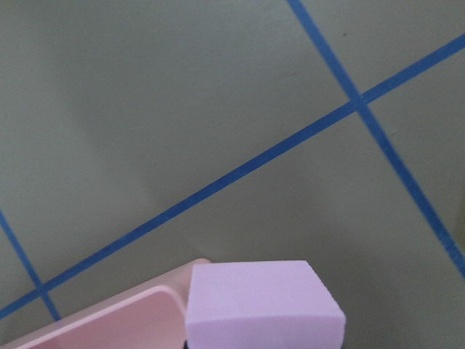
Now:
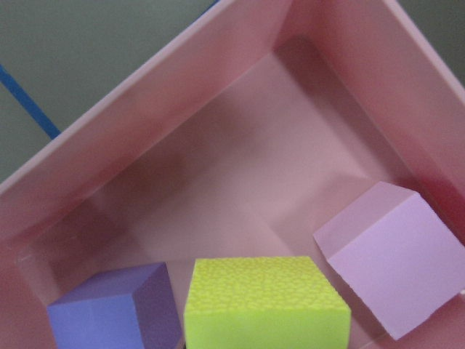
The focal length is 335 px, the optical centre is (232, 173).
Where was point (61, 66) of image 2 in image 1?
[42, 235]
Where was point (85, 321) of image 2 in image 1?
out of view
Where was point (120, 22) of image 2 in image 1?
[85, 217]
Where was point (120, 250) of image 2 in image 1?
out of view
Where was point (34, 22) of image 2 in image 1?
[29, 200]
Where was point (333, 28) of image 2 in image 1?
hidden
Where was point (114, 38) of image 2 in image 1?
[79, 227]
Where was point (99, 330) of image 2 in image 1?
out of view
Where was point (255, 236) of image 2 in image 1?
out of view
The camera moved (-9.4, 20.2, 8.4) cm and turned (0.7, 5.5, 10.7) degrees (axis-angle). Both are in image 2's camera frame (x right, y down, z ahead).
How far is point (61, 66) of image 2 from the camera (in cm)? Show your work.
Match in image 1: (42, 235)
Lens distortion: small
Corrected for the turn = (42, 235) rotated by (-0.7, -5.5, -10.7) degrees = (13, 283)
Disparity in y = 283 - 66 = 217 px
Pixels from centre = 283 - 173 = 110 px
Depth = (focal length · move down - pixels from centre · move ahead) / disparity = (335 · 20.2 - 110 · 8.4) / 217 = (6767 - 924) / 217 = 5843 / 217 = 26.9 cm
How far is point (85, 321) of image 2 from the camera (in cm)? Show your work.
Match in image 1: out of view, so can't triangulate
Estimated depth ≈ 21.5 cm
